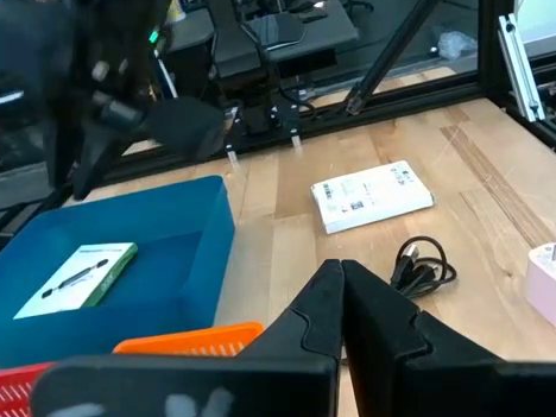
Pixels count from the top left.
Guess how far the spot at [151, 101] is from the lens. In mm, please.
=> 278 millimeters
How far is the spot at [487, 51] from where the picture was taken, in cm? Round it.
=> 54 centimeters
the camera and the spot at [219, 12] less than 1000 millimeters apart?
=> Yep
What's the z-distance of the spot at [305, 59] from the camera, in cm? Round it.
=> 88 centimeters
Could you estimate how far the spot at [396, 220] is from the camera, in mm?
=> 401 millimeters
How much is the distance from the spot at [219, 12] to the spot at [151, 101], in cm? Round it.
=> 30 centimeters
